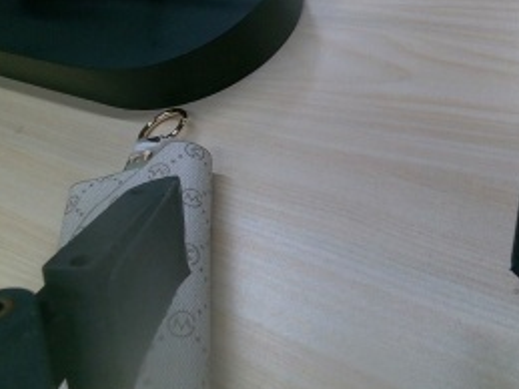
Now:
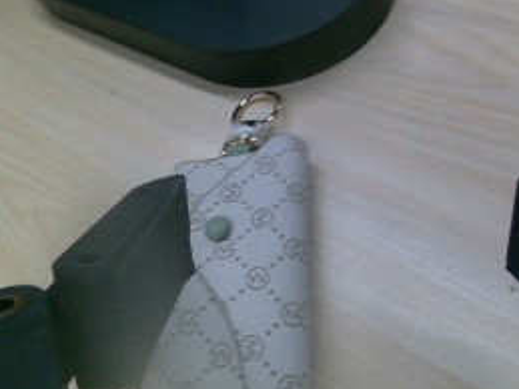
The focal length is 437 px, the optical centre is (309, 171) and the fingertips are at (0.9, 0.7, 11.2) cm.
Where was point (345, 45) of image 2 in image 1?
[251, 57]
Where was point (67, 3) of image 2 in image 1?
out of view
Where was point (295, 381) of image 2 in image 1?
out of view
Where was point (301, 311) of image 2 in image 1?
[193, 320]
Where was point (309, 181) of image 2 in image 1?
[211, 188]
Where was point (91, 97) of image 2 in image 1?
out of view
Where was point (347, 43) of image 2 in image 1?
[254, 54]
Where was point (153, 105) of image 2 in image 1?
[59, 137]
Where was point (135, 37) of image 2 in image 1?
[39, 70]
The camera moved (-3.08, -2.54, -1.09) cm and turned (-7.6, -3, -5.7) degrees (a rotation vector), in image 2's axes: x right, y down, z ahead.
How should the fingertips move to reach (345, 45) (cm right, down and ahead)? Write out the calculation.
Same point in image 1: (251, 57)
Lens distortion: small
Corrected for the turn = (251, 57) rotated by (7.6, 3, 5.7) degrees = (287, -11)
Shift in x = 287 - 345 = -58 px
Pixels from centre = 287 - 309 = -22 px
Depth = (focal length * move right - pixels from centre * move ahead) / shift = (437 * (-3.08) - (-22) * (-1.09)) / (-58) = (-1345.96 - 23.98) / (-58) = -1369.94 / (-58) = 23.6 cm
Right of the camera = (x - centre x) * depth / focal length = (345 - 309) * 23.6 / 437 = 1.9 cm
Down from the camera = (y - centre y) * depth / focal length = (45 - 171) * 23.6 / 437 = -6.8 cm
From the fingertips = (right, down, depth) - fingertips = (1.9, -6.8, 23.6) - (0.9, 0.7, 11.2) = (1.0, -7.5, 12.4) cm
Between the fingers? no
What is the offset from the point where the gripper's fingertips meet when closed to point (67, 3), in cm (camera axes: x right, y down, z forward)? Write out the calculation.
Same point in image 1: out of view, so can't triangulate
Depth by eye ~ 27.2 cm
Right of the camera ~ -15.3 cm
Down from the camera ~ -10.6 cm
From the fingertips = (right, down, depth) - fingertips = (-15.3, -10.6, 27.2) - (0.9, 0.7, 11.2) = (-16.2, -11.3, 16.0) cm
Between the fingers? no
